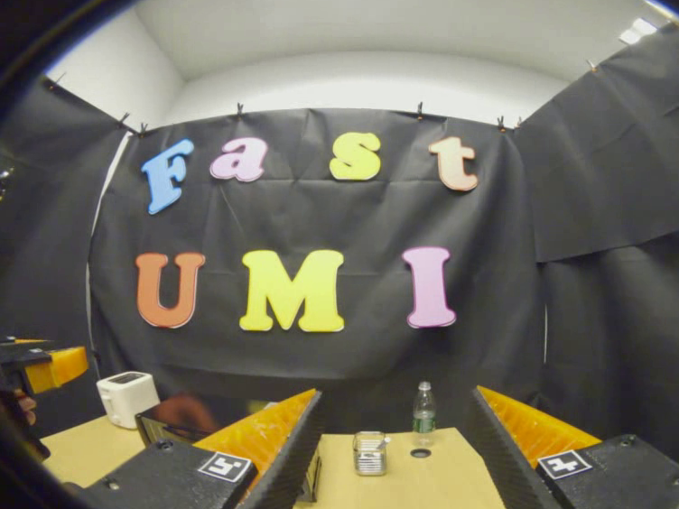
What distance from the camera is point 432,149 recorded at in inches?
42.73

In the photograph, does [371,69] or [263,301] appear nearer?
[263,301]

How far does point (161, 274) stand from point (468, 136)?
4.636 ft

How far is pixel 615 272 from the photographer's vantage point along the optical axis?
537mm

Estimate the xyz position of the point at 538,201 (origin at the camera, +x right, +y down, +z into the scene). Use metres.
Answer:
(0.761, -0.260, 0.923)

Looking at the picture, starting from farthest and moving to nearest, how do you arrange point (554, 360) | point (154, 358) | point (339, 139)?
1. point (339, 139)
2. point (154, 358)
3. point (554, 360)

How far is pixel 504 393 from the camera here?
80.0 cm

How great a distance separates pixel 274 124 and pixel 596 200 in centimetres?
128.7

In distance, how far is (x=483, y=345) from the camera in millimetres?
869

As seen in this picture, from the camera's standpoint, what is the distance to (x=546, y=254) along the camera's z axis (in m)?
0.862

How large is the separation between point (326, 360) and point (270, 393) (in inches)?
9.36

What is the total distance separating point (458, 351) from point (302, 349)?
20.77 inches

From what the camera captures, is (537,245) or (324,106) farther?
(324,106)

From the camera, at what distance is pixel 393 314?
3.008 feet

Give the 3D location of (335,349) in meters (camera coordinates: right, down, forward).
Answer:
(-0.021, 0.347, 0.893)

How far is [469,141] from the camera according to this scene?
1.098m

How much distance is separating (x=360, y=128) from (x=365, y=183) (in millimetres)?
321

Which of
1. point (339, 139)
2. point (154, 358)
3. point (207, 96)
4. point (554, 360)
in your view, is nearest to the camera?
point (554, 360)

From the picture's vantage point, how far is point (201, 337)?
90.6cm

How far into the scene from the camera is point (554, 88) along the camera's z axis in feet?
4.710

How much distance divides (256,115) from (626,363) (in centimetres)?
173.4

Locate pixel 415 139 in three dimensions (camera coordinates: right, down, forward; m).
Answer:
(0.300, -0.565, 1.117)

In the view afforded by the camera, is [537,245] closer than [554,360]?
No
